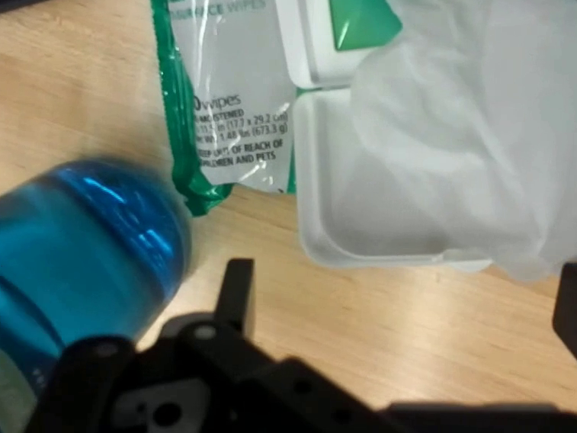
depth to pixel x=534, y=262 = 16.2 cm
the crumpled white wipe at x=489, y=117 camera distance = 15.8 cm
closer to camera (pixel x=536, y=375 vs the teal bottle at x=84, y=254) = The teal bottle at x=84, y=254
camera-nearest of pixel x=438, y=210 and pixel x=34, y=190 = Pixel x=438, y=210
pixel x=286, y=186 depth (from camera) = 21.6 cm
